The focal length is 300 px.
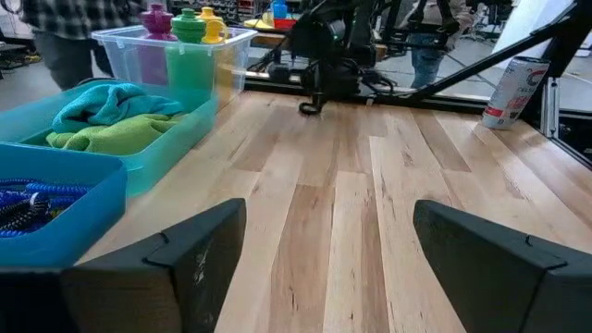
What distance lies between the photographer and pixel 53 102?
45.0 cm

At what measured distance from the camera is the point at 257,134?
54.8 cm

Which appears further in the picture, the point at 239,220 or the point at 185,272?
the point at 239,220

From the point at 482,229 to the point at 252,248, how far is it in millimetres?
269

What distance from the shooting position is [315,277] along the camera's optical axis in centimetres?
29.7

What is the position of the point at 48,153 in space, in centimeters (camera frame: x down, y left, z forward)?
(-1.3, 27.9, 33.0)

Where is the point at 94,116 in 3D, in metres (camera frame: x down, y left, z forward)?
(-0.073, 0.304, 0.442)

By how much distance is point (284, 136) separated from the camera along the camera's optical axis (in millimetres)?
551

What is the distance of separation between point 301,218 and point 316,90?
1.084 ft

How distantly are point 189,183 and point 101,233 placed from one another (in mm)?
119

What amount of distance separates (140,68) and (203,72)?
5.23 inches

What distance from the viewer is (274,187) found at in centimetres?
41.4

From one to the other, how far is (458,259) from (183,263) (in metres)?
0.075

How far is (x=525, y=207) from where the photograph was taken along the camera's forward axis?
435mm

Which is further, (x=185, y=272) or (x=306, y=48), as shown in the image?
(x=306, y=48)

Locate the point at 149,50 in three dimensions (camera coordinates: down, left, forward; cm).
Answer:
(-21.2, 27.6, 54.9)

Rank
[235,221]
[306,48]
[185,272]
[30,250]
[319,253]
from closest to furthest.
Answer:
[185,272] → [235,221] → [30,250] → [319,253] → [306,48]

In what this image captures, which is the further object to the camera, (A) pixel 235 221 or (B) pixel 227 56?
(B) pixel 227 56

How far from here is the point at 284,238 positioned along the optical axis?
0.335 meters

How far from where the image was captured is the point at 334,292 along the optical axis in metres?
0.284

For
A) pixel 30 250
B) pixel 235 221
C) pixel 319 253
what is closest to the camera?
pixel 235 221

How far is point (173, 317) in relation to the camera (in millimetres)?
62

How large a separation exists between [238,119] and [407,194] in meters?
0.349
